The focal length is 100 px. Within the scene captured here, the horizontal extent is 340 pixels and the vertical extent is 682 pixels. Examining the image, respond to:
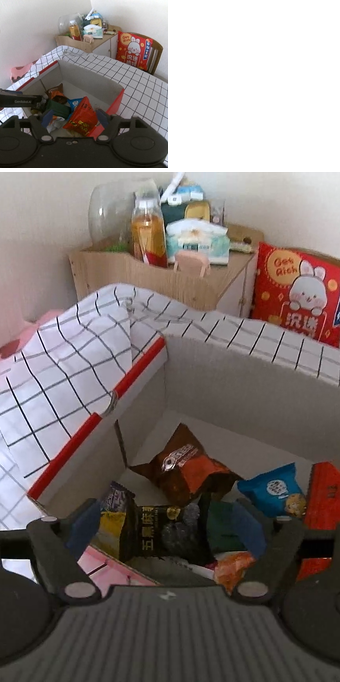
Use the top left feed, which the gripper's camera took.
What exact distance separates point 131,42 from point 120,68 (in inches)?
20.50

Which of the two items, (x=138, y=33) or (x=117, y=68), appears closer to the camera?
(x=117, y=68)

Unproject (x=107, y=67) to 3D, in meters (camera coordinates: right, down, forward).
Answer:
(0.118, -0.084, 0.467)

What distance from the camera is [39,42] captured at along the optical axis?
24.14 inches

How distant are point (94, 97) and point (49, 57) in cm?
39.3

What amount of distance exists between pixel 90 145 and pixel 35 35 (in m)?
0.732

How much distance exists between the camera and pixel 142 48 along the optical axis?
28.72 inches

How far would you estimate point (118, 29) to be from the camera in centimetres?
84.7

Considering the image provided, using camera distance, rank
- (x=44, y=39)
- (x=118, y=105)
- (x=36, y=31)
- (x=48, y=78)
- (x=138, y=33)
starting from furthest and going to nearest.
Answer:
1. (x=138, y=33)
2. (x=44, y=39)
3. (x=36, y=31)
4. (x=48, y=78)
5. (x=118, y=105)

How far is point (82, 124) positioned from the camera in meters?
0.213

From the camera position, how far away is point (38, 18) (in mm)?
516

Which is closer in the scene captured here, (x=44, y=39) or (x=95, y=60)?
(x=95, y=60)

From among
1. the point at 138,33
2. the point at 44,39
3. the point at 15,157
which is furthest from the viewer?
the point at 138,33

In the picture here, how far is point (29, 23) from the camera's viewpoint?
0.490 meters

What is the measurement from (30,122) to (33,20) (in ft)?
2.328

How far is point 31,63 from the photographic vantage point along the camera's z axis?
60.3 centimetres

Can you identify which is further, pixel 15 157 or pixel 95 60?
pixel 95 60

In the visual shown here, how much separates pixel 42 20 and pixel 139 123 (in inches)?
30.59

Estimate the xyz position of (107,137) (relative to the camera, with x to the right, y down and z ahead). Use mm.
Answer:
(17, 36, 56)

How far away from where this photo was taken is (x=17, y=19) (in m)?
0.402

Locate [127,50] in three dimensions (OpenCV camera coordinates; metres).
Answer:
(0.421, -0.322, 0.818)

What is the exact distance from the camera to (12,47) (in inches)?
18.48

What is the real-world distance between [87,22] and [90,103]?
712 mm
